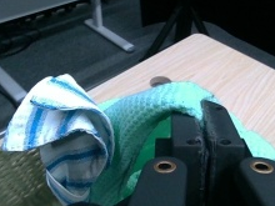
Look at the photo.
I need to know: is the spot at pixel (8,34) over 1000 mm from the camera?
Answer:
Yep
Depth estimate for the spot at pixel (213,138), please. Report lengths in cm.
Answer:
~7.9 cm
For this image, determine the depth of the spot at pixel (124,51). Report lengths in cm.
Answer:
~187.7 cm
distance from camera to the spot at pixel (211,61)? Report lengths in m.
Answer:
~0.665 m
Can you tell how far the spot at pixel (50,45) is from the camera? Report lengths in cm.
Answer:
~192.2 cm
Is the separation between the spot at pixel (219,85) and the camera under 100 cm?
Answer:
Yep
